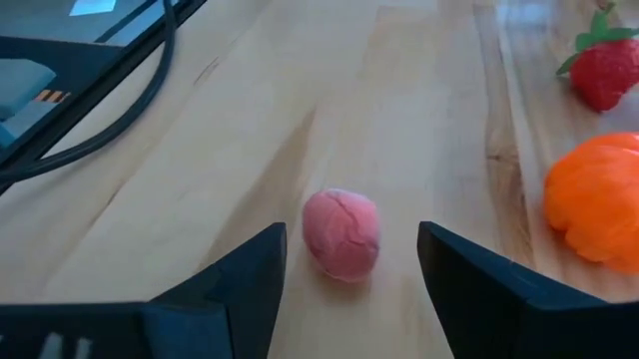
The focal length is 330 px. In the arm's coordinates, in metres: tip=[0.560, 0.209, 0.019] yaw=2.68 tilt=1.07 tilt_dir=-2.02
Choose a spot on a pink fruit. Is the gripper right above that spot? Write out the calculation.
Pink fruit: at (342, 232)
Where the gripper would land: (353, 248)
Error right in the image ≈ -0.004 m
Error up in the image ≈ 0.004 m
Image right, in the arm's axes = (cos(yaw), sin(yaw)) = (cos(2.68), sin(2.68)) = (-0.895, 0.445)
Image up, in the arm's axes = (-sin(yaw), cos(yaw)) = (-0.445, -0.895)
Move = error right × image right + error up × image up = -0.004 × (-0.895, 0.445) + 0.004 × (-0.445, -0.895) = (0.002, -0.005) m
Target = tip + move = (0.560, 0.209) + (0.002, -0.005) = (0.562, 0.204) m
Length of the move = √(0.002² + (-0.005)²) = 0.005 m
Lined up (within 0.02 m)? 0.005 < 0.02, so yes
